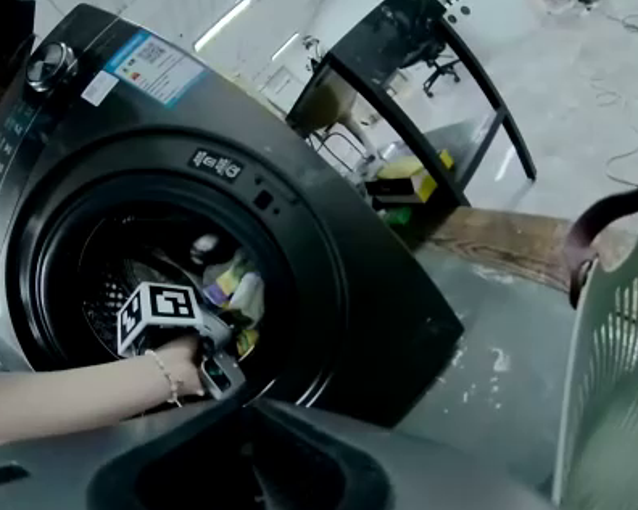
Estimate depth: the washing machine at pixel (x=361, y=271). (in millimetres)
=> 323
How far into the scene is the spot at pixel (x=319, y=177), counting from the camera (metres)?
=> 0.282
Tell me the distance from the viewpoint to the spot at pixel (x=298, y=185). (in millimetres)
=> 273
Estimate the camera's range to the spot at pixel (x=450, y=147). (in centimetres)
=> 85.1
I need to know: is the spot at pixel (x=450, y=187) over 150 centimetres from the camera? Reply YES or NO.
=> NO
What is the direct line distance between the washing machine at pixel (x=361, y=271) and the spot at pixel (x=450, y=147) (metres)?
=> 0.794
